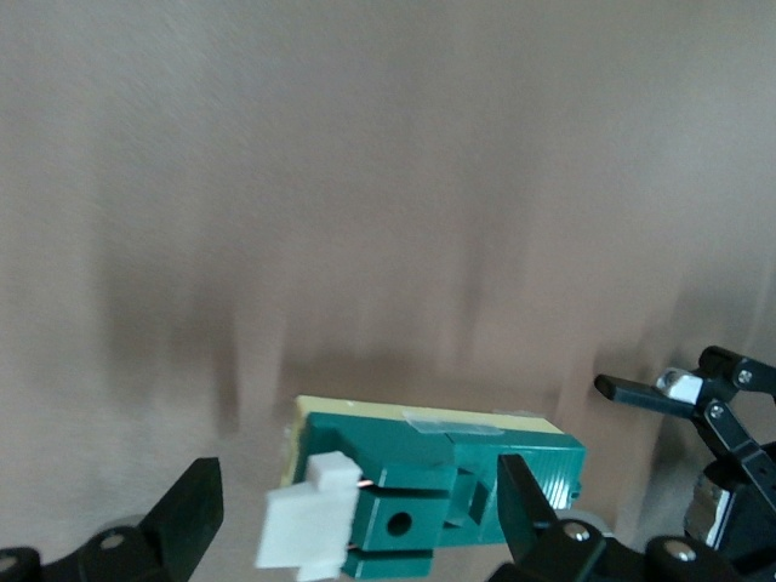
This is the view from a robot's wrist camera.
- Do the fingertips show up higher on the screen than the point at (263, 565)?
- yes
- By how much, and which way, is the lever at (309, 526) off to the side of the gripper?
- 1.3 cm to the left
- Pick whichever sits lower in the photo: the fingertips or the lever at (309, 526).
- the lever at (309, 526)
